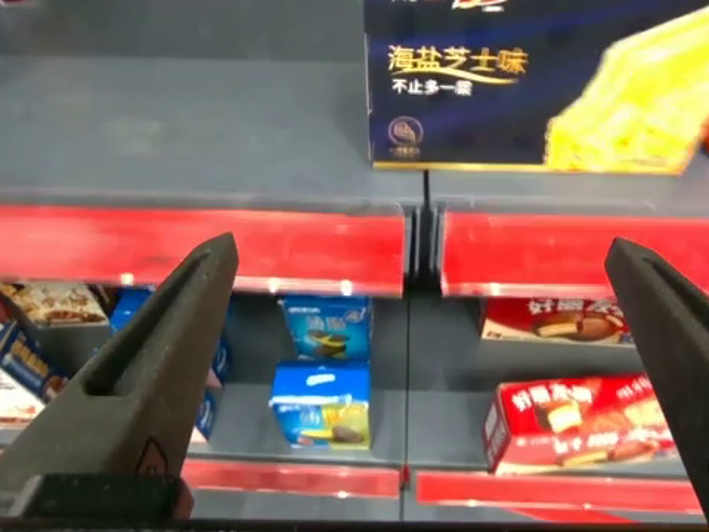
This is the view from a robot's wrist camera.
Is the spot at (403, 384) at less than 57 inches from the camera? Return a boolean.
true
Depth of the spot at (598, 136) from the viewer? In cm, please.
It's about 22.9 centimeters away.
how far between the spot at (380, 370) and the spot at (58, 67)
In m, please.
They're about 0.471 meters apart.
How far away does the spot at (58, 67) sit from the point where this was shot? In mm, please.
Looks like 345 millimeters.
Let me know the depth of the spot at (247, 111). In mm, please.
The spot at (247, 111) sits about 299 millimeters away.
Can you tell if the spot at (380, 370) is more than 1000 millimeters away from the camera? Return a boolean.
false
